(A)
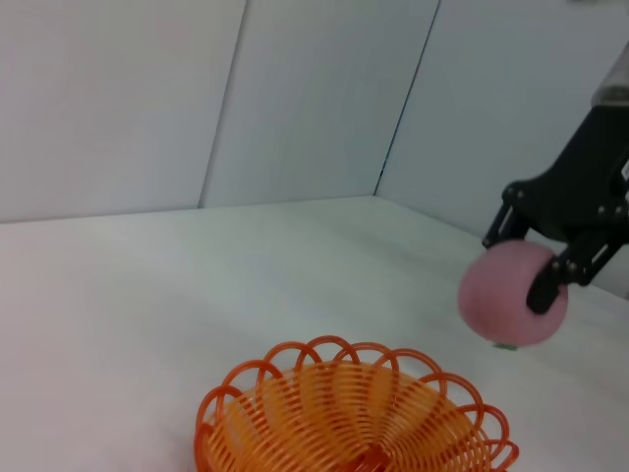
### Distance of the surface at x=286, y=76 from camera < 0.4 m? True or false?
False

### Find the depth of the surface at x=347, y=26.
0.668 m

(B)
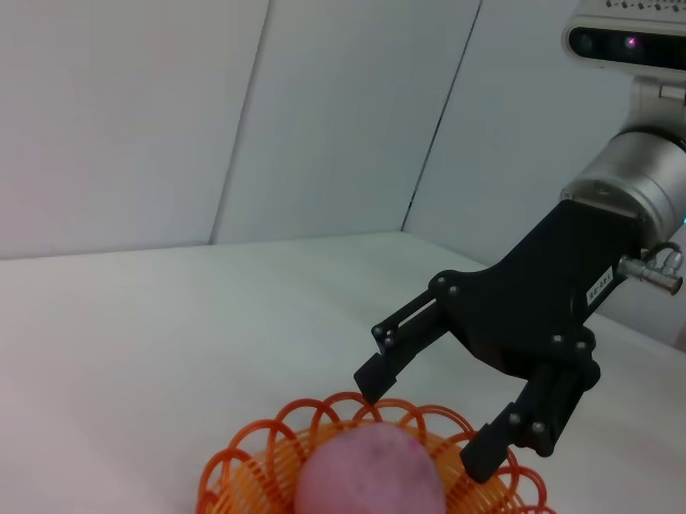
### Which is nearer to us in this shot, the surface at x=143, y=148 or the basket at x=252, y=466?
The basket at x=252, y=466

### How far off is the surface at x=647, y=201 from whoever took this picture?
0.279 m

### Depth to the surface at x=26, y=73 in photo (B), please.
0.414 m

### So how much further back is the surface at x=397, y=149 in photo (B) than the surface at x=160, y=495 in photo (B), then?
0.507 m

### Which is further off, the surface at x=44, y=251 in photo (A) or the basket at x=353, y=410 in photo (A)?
The surface at x=44, y=251 in photo (A)

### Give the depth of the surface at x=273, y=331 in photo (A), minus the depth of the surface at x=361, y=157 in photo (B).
-0.331 m

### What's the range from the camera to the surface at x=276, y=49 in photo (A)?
0.597 m

